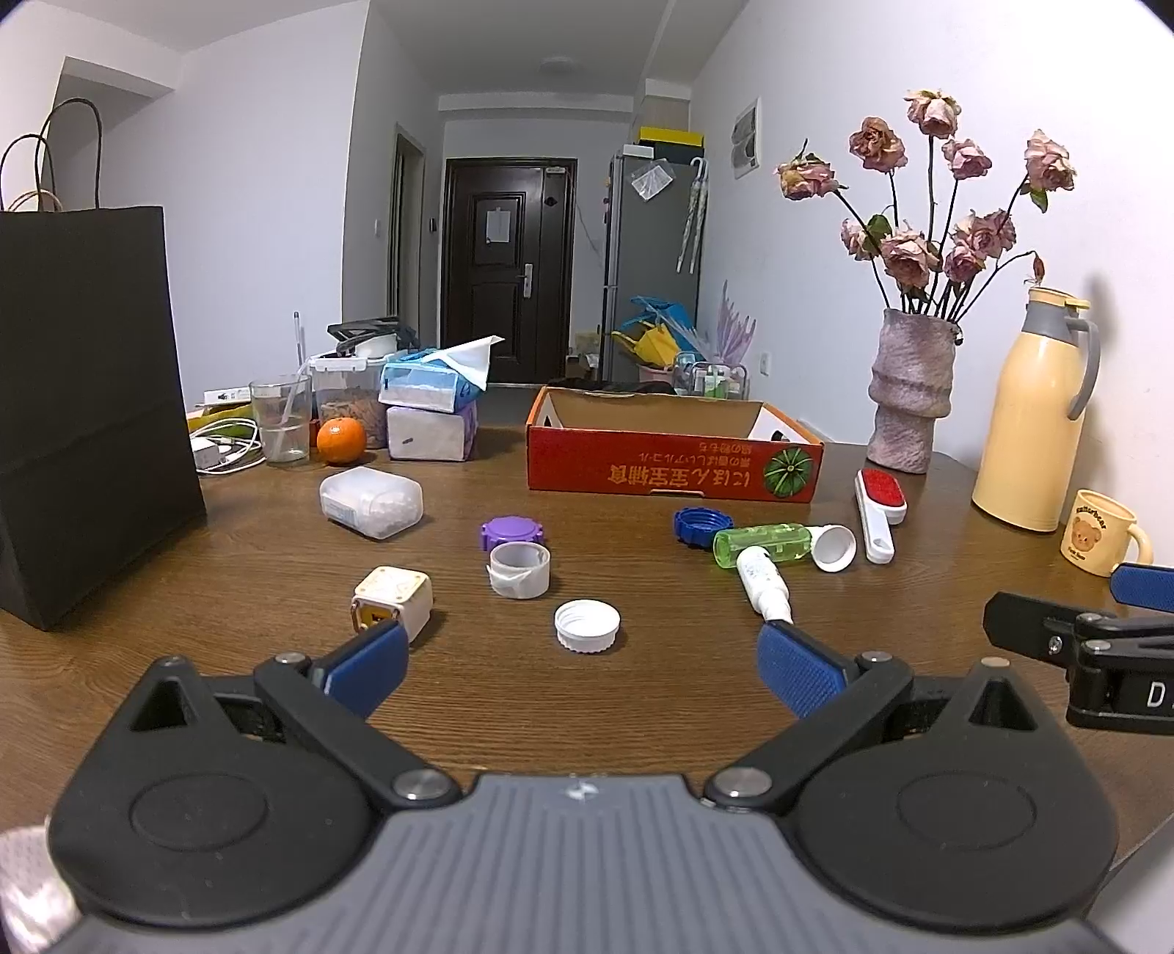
If the purple lid at pixel [499, 531] and the blue cap at pixel [695, 525] swapped places, would the purple lid at pixel [499, 531] end up farther left in the picture?
Answer:
no
When painting this scene from back to front, would the blue cap at pixel [695, 525] be painted before the white cap at pixel [588, 624]?
Answer:
yes
If the blue cap at pixel [695, 525] tows the purple lid at pixel [499, 531] behind it, which way is the pair heading in the image, right or left?
Answer:
right
